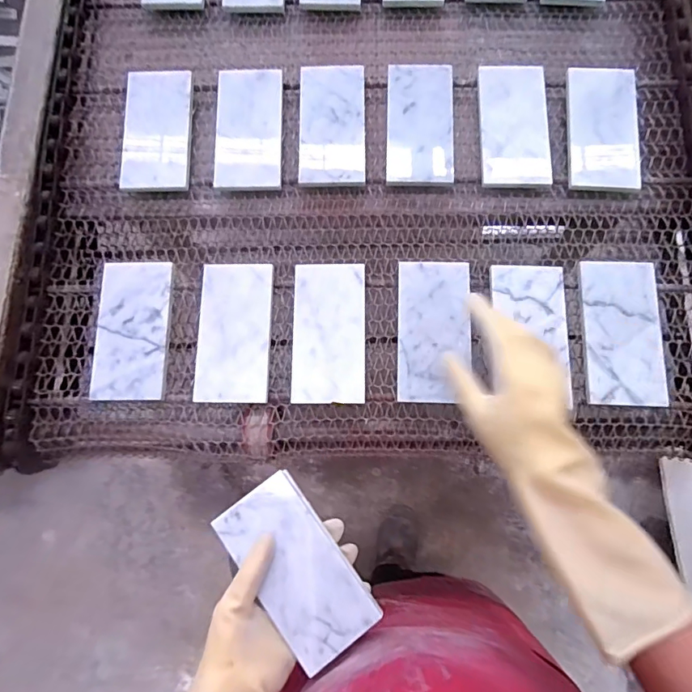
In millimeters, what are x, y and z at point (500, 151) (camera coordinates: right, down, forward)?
(180, -225, 543)

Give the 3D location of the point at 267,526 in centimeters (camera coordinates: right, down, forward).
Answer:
(-6.9, 16.1, 42.6)

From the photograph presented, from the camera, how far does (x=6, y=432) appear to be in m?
0.497

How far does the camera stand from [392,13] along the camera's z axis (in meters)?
0.618

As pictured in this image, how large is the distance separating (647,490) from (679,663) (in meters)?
1.042

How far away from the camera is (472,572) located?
3.847 feet

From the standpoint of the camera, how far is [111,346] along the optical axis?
51.6cm

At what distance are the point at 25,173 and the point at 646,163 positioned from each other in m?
0.741

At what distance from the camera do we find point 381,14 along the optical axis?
62.0 centimetres

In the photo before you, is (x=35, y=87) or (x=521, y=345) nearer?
(x=521, y=345)

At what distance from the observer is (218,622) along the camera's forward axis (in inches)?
15.13

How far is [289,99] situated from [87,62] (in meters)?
0.276

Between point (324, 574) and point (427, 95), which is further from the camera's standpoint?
point (427, 95)

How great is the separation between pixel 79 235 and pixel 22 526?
974 mm

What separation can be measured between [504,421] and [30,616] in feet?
4.330

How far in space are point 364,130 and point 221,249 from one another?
22.3 cm

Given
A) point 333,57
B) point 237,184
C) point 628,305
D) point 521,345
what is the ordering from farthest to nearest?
point 333,57
point 237,184
point 628,305
point 521,345

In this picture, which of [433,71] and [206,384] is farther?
[433,71]

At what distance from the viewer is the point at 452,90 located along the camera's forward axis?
1.867ft

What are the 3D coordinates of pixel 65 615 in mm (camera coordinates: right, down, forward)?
(-667, 644, 1156)

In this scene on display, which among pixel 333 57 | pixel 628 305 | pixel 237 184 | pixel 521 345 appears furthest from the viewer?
pixel 333 57

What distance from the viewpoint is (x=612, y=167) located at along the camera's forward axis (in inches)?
21.12

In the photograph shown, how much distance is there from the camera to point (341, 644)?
402 mm
